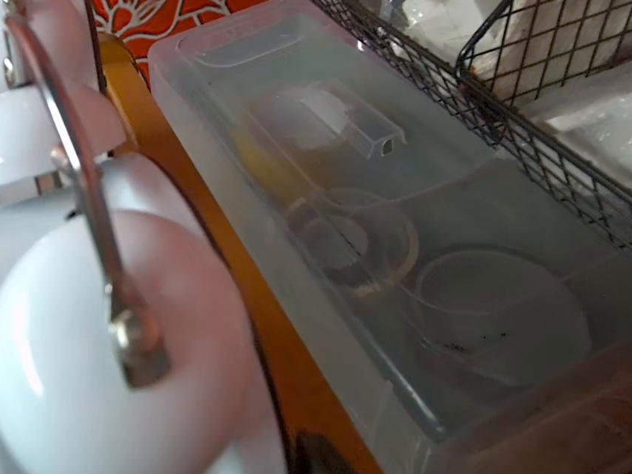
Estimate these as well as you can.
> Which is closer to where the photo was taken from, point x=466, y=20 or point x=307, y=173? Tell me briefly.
Point x=466, y=20 and point x=307, y=173 differ in depth, and the closer of them is point x=466, y=20.
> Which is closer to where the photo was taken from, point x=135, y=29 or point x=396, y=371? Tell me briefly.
Point x=135, y=29 and point x=396, y=371 differ in depth, and the closer of them is point x=396, y=371.
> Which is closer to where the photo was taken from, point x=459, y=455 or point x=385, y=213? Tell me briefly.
Point x=459, y=455 and point x=385, y=213 differ in depth, and the closer of them is point x=459, y=455.
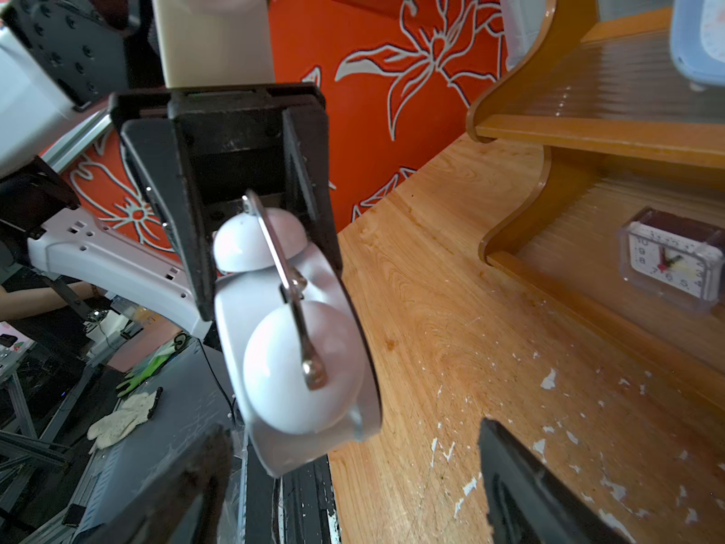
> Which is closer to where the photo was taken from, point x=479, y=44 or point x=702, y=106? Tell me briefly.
Point x=479, y=44 and point x=702, y=106 differ in depth, and the closer of them is point x=702, y=106.
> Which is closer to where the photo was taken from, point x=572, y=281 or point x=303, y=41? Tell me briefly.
Point x=572, y=281 and point x=303, y=41 differ in depth, and the closer of them is point x=572, y=281.
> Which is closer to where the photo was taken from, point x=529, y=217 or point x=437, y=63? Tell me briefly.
Point x=529, y=217 and point x=437, y=63 differ in depth, and the closer of them is point x=529, y=217.
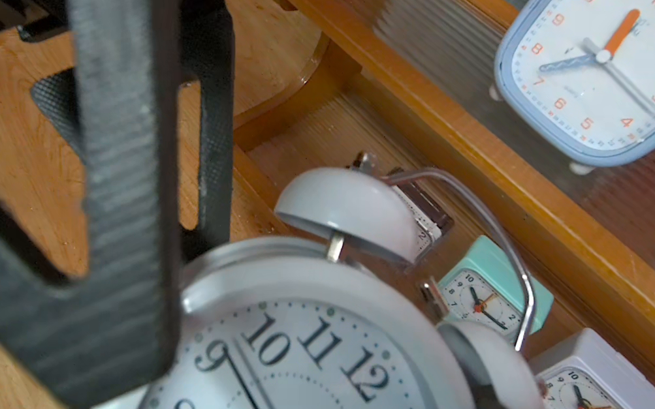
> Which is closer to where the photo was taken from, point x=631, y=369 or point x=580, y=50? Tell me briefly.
Point x=631, y=369 and point x=580, y=50 differ in depth, and the closer of them is point x=580, y=50.
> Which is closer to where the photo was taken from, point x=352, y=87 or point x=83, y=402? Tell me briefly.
Point x=352, y=87 and point x=83, y=402 differ in depth, and the closer of them is point x=83, y=402.
